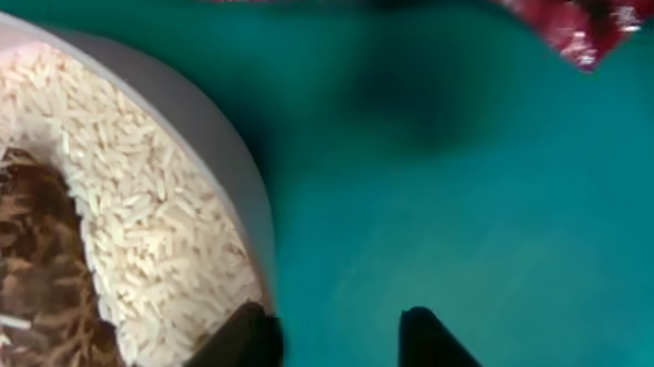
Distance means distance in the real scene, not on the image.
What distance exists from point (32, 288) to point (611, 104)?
0.134 m

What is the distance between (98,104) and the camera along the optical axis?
12.2 cm

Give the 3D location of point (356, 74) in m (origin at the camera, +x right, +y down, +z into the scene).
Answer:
(0.007, -0.025, 0.123)

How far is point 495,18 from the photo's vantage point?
4.48 inches

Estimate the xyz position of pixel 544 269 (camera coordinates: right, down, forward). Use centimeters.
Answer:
(5.4, 2.1, 13.3)

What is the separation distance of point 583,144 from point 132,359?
120 millimetres

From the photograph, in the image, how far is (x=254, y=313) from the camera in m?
0.090

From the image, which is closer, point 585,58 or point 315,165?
point 585,58

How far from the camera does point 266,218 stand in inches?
5.16

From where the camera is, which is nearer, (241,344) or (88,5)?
(241,344)

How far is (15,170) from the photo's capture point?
11.7 centimetres

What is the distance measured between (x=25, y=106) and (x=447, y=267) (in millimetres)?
109

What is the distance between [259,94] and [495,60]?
0.181ft

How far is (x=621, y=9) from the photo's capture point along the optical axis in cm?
10.3

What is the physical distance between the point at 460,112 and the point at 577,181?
3.2 centimetres

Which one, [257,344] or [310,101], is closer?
[257,344]

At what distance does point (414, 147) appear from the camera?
0.417 ft

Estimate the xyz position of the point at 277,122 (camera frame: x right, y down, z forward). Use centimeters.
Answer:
(-1.2, -1.5, 13.0)

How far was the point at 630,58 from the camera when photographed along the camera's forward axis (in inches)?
4.42

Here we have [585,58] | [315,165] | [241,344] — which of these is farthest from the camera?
[315,165]

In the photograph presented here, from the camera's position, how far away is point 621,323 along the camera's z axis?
135mm

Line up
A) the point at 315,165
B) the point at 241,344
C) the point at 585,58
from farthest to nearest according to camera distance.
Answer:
the point at 315,165 > the point at 585,58 > the point at 241,344
